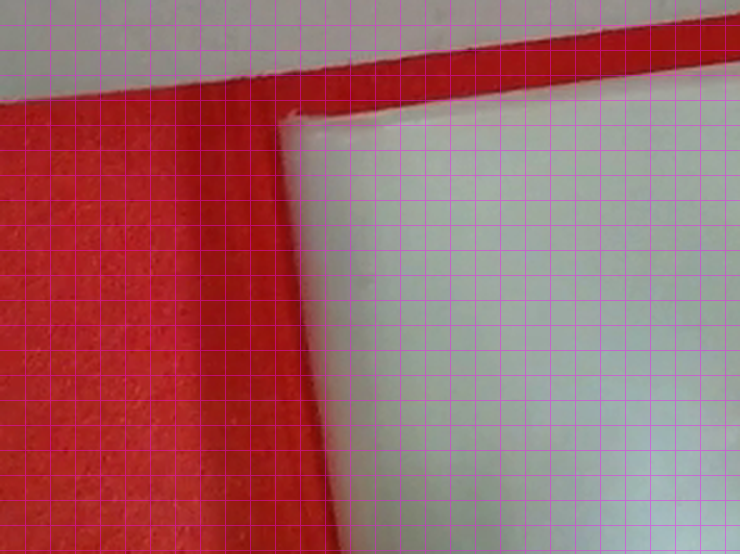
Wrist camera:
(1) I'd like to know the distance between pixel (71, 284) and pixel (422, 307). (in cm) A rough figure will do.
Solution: around 4 cm
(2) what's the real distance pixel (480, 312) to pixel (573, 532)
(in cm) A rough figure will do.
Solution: around 3 cm
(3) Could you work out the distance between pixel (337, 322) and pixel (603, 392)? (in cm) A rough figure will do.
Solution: around 4 cm
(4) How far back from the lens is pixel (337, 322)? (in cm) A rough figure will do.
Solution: around 12 cm
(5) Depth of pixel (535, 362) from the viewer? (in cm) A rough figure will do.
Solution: around 13 cm
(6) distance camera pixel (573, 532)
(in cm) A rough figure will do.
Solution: around 13 cm
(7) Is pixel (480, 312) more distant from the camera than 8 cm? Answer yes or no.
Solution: yes
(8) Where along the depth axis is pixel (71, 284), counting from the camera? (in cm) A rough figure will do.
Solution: around 11 cm
